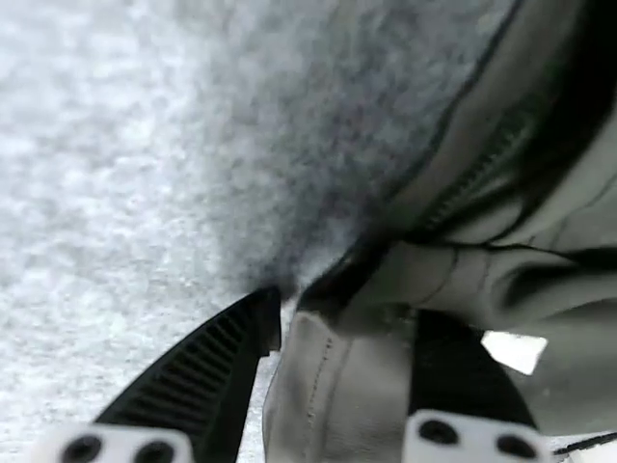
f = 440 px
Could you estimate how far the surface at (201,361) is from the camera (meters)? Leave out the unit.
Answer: 0.096
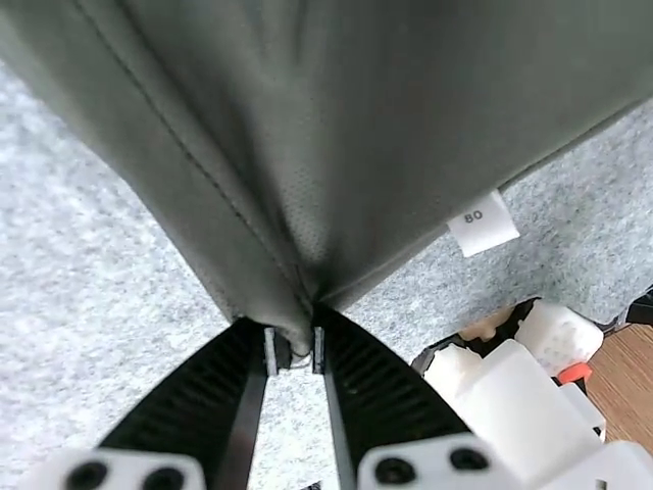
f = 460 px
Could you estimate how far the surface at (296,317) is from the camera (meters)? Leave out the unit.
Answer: 0.124
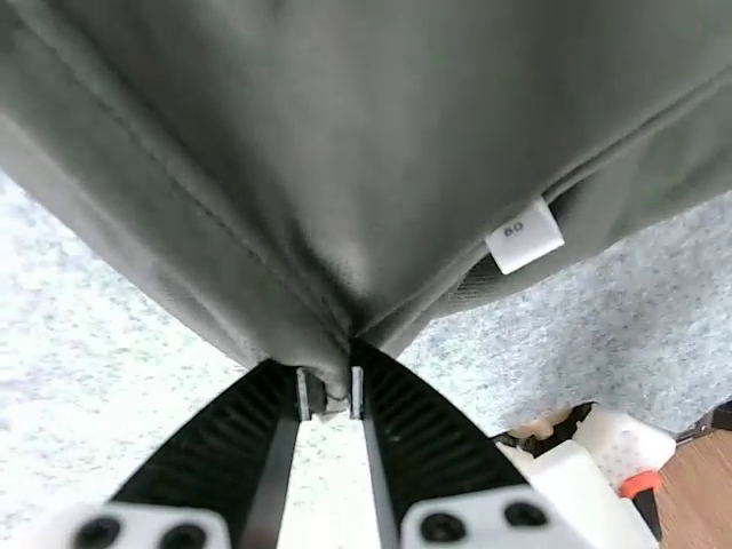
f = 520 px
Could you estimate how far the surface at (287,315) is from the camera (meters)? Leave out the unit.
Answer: 0.128
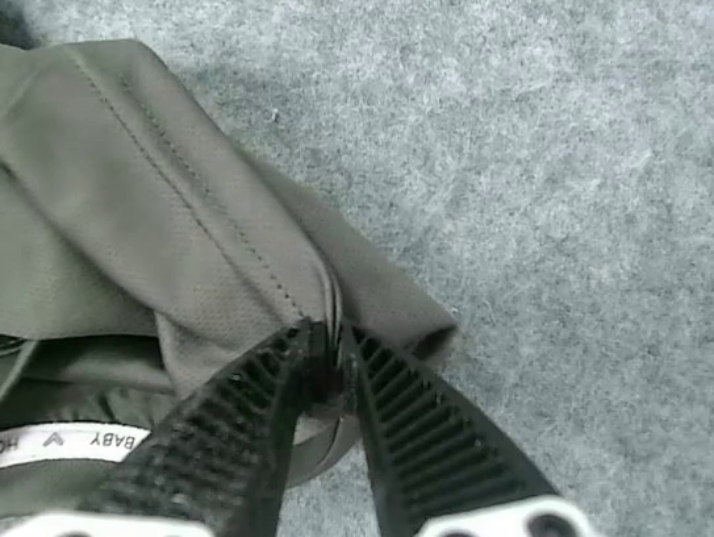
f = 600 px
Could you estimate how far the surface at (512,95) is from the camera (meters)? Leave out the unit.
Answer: 0.168
